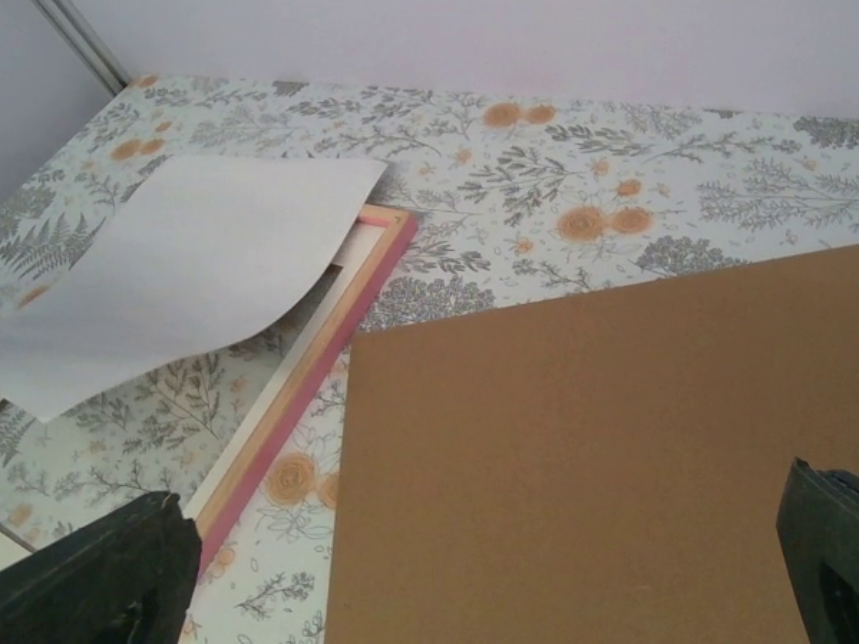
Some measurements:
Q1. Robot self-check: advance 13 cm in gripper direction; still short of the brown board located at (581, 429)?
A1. Yep.

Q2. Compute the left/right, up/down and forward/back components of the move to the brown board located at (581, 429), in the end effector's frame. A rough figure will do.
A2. 6 cm right, 18 cm down, 27 cm forward.

